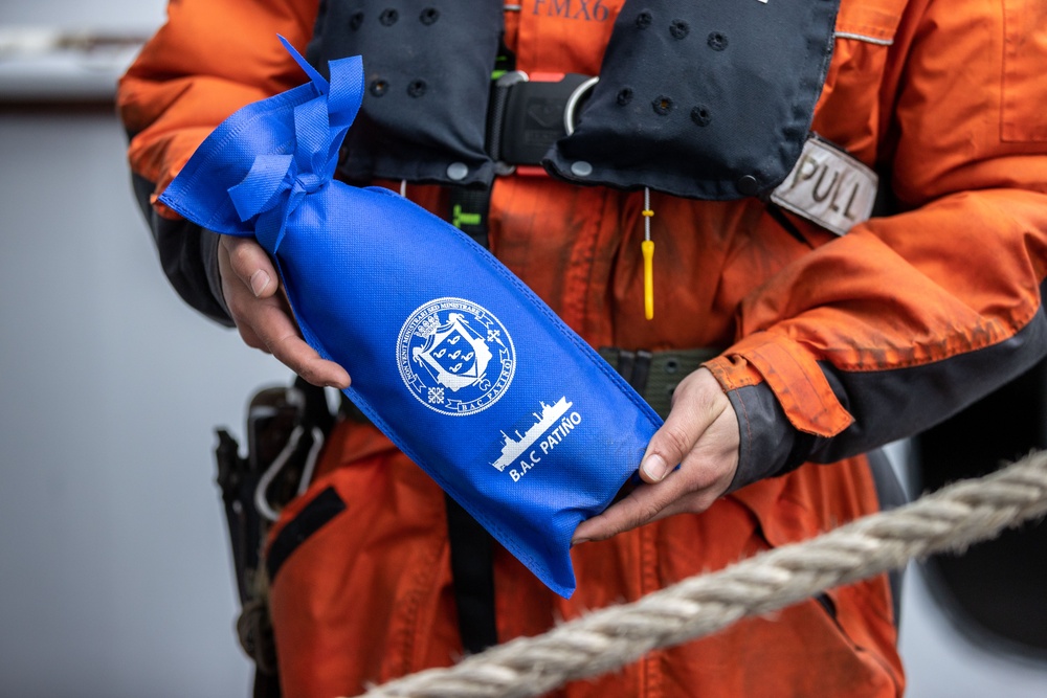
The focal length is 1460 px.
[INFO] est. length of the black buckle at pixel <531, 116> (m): 0.080
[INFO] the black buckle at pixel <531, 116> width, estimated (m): 0.057
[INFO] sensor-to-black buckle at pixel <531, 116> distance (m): 0.981
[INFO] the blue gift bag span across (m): 0.122
